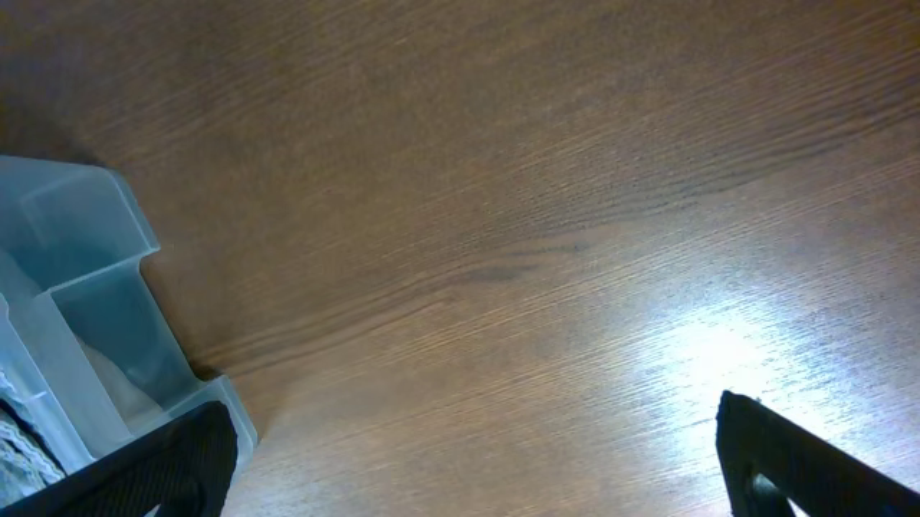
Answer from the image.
the container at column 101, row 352 left/right from fingers	Left 21 cm.
the container along-axis offset from the jaw tips	15 cm.
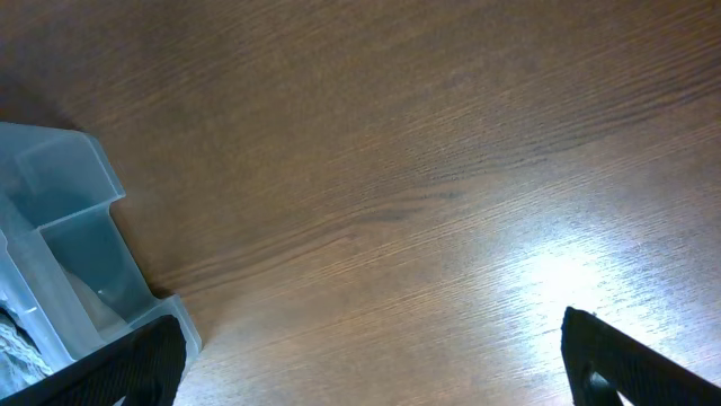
the container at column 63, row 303 left/right from fingers	Left 19 cm.
the container along-axis offset from the jaw tips	11 cm.
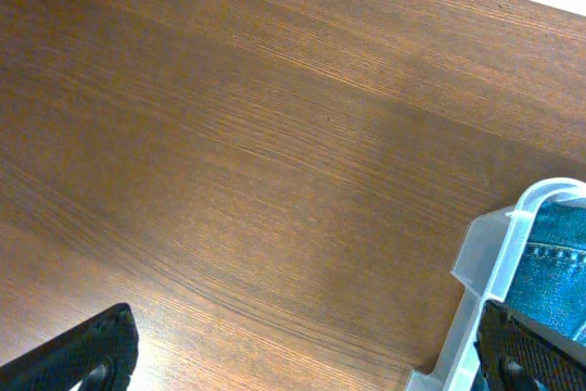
the container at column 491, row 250 left/right from fingers	Right 13 cm.
the container along-axis offset from the jaw tips	13 cm.
